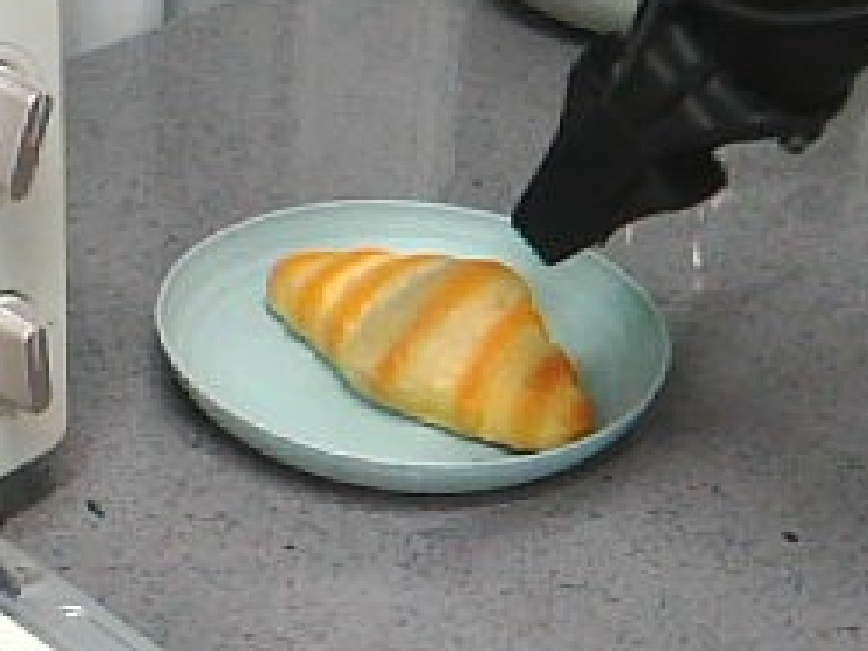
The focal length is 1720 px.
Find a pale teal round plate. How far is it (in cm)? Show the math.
Position in the image: (264, 386)
Edges: (162, 346), (670, 346)
Apparent size = 670 - 162 = 508 px
Physical size ~ 20.0 cm
Distance = focal length * physical size / apparent size = 1720 * 20.0 / 508 = 67.7 cm
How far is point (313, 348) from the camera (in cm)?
67.9
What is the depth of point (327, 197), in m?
0.786
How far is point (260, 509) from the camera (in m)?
0.605
